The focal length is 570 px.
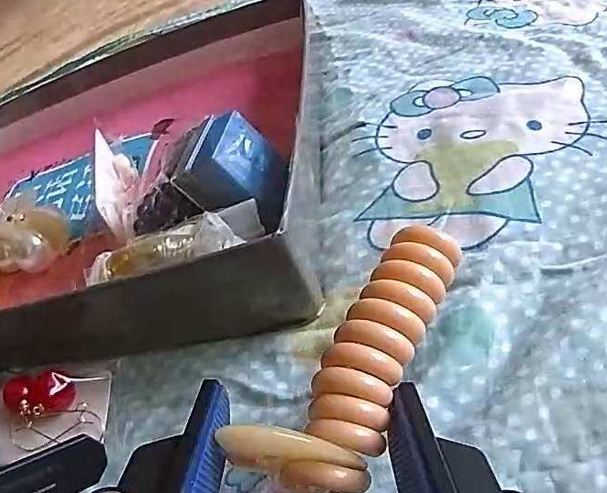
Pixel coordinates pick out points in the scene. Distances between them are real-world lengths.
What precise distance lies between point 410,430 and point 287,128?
20.5cm

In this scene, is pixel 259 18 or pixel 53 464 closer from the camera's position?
pixel 53 464

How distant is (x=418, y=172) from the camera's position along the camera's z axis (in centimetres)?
22.3

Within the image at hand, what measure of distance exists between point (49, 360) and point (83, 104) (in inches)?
8.95

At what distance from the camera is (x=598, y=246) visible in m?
0.171

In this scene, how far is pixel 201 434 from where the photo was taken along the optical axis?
0.329ft

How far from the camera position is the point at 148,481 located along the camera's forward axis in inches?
3.30

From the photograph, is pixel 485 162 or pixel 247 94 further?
pixel 247 94

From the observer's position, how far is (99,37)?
0.524m

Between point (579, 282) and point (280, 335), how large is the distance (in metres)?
0.103

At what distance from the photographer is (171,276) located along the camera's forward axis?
178mm

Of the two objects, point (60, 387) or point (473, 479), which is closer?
point (473, 479)

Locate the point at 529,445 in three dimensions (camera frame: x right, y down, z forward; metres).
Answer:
(0.060, 0.053, 0.135)

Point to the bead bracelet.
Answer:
(377, 346)

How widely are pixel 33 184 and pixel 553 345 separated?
322 millimetres

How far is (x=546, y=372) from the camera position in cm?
14.7

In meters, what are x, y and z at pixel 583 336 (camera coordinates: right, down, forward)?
(0.082, 0.026, 0.150)

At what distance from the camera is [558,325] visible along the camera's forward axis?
156 millimetres
